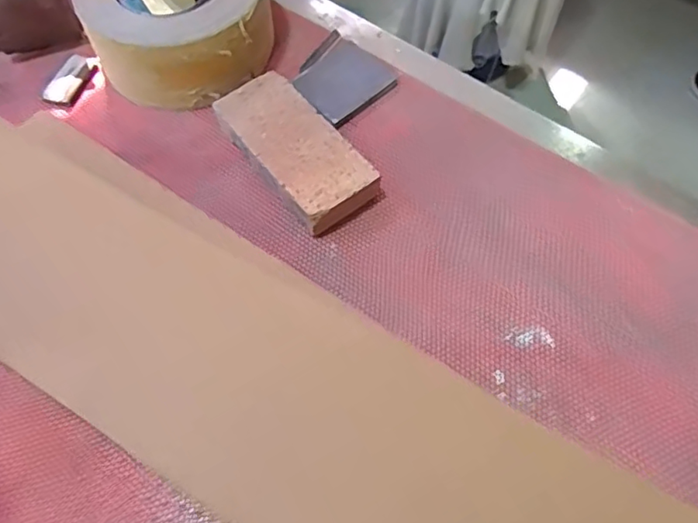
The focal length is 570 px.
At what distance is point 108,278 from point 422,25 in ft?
4.362

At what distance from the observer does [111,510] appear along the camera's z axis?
0.551m

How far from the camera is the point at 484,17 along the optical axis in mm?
1474

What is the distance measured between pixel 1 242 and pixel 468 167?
551 millimetres

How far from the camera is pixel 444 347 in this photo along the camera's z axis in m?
0.643

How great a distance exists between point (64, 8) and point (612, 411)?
83.4 centimetres

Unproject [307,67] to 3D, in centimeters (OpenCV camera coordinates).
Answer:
(-5.9, -26.9, 79.7)

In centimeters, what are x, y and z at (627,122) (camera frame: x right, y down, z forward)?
(80.2, -40.3, 174.1)

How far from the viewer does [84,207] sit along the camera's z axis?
0.584 metres

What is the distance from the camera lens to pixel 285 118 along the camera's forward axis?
712 millimetres

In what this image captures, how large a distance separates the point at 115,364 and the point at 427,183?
430 millimetres

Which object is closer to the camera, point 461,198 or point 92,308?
point 92,308

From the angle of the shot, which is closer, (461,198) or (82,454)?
(82,454)

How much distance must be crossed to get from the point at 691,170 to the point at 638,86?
286 mm

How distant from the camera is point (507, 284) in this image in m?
0.680

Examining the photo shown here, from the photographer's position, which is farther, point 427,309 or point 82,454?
point 427,309

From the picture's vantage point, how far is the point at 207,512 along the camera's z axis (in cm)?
55.7

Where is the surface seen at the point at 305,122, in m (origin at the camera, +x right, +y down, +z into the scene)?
(-0.055, -0.174, 0.712)

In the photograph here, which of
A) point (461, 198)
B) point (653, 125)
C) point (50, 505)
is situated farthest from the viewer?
point (653, 125)

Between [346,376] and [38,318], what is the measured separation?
0.316m

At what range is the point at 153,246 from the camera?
0.590 metres

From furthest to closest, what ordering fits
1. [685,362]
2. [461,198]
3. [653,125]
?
[653,125]
[461,198]
[685,362]

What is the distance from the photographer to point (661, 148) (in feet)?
5.663
